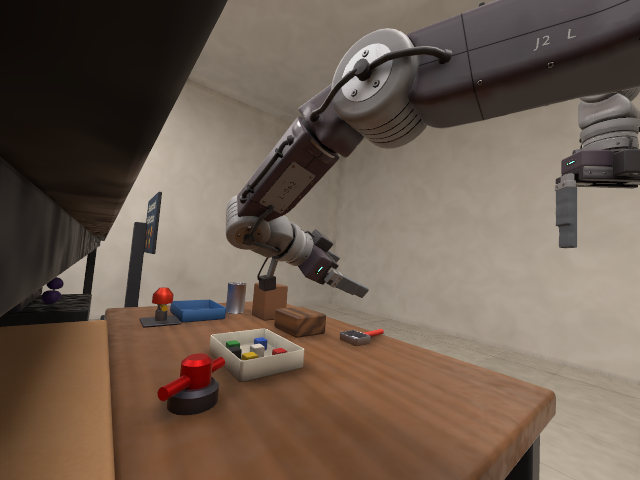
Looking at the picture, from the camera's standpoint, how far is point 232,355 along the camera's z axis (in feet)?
1.661

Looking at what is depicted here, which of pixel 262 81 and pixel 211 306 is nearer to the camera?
pixel 211 306

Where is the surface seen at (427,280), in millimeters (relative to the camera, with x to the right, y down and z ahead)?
(1798, 677, 4532)

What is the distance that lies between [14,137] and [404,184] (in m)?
5.372

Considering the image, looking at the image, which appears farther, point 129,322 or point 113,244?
point 113,244

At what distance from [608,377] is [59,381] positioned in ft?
14.290

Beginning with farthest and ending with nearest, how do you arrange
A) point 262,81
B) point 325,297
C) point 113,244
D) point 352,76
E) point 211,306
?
point 325,297, point 262,81, point 113,244, point 211,306, point 352,76

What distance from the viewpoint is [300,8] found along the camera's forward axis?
3035 mm

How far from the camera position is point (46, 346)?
1.646 ft

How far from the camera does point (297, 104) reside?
4.951 meters

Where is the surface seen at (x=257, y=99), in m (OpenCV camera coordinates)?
(-1.126, -2.531, 4.881)

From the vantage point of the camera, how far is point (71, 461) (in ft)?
0.800

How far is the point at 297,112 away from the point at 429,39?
5.514 metres

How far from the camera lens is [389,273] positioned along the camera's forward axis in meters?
5.140

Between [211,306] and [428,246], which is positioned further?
[428,246]

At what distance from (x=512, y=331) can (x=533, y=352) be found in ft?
0.985

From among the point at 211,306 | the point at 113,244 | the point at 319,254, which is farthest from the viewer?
the point at 113,244

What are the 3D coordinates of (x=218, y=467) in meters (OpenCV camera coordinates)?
(-0.107, 0.241, 0.287)

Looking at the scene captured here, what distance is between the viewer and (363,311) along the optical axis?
5547 millimetres

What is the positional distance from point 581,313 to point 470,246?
4.660ft

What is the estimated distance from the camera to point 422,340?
373.9 centimetres

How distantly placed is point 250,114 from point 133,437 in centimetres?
554.7

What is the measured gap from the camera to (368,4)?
115.43 inches
